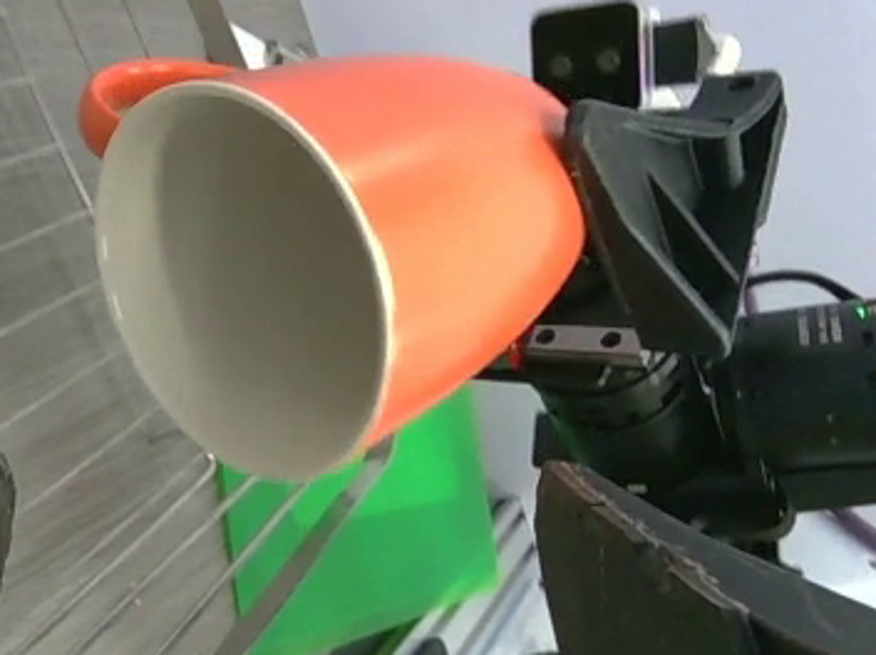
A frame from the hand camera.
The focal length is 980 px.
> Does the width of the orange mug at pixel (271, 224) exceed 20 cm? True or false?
false
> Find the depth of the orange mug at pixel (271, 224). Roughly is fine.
20 cm
